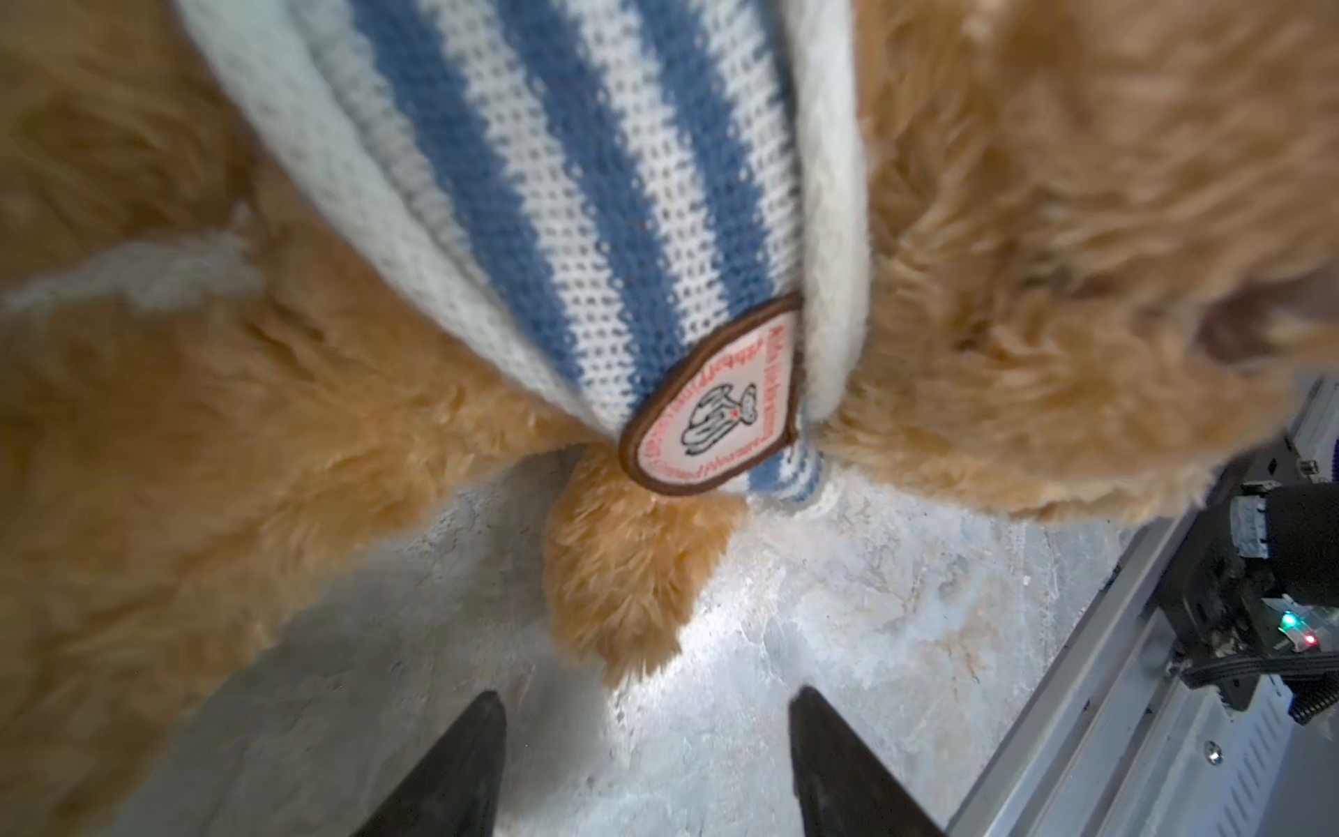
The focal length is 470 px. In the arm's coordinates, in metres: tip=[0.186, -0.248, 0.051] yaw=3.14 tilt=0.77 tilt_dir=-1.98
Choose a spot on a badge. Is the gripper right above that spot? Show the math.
Badge: pixel (713, 405)
Going straight down, the gripper lands at: (584, 669)
Error right in the image ~ 0.001 m
Error up in the image ~ 0.052 m
Image right, in the arm's axes = (cos(yaw), sin(yaw)) = (cos(3.14), sin(3.14)) = (-1.000, 0.002)
Image up, in the arm's axes = (-sin(yaw), cos(yaw)) = (-0.002, -1.000)
Move = error right * image right + error up * image up = 0.001 * (-1.000, 0.002) + 0.052 * (-0.002, -1.000) = (-0.001, -0.052) m
Goal = tip + move = (0.186, -0.248) + (-0.001, -0.052) = (0.185, -0.300) m
Length of the move = sqrt((-0.001)**2 + (-0.052)**2) = 0.052 m
Lined up (within 0.02 m)? 0.052 >= 0.02, so no
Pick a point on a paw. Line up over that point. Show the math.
Paw: pixel (632, 579)
Going straight down, the gripper lands at: (584, 669)
Error right in the image ~ 0.000 m
Error up in the image ~ 0.025 m
Image right, in the arm's axes = (cos(yaw), sin(yaw)) = (cos(3.14), sin(3.14)) = (-1.000, 0.002)
Image up, in the arm's axes = (-sin(yaw), cos(yaw)) = (-0.002, -1.000)
Move = error right * image right + error up * image up = 0.000 * (-1.000, 0.002) + 0.025 * (-0.002, -1.000) = (0.000, -0.025) m
Goal = tip + move = (0.186, -0.248) + (0.000, -0.025) = (0.186, -0.273) m
Length of the move = sqrt(0.000**2 + (-0.025)**2) = 0.025 m
Lined up to begin with (within 0.02 m)? 0.025 >= 0.02, so no
